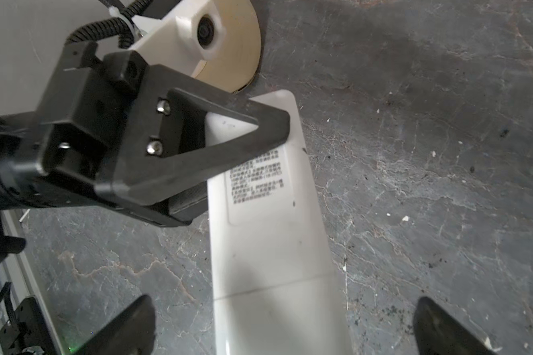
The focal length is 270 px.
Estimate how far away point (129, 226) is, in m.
0.387
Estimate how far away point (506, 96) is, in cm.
27.1
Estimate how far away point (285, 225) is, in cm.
11.9
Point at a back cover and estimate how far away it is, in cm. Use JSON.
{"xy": [279, 333], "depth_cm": 10.4}
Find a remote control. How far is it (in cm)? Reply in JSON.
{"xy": [275, 246], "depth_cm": 11.6}
